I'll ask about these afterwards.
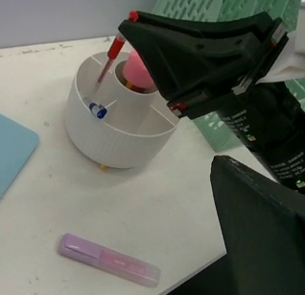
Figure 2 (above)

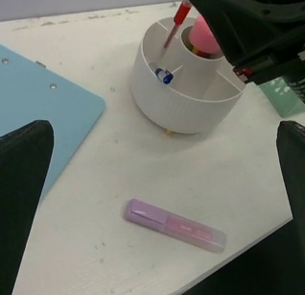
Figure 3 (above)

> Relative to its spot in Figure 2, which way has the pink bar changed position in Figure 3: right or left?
right
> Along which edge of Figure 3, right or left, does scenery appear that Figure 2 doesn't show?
left
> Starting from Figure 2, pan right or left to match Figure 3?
left
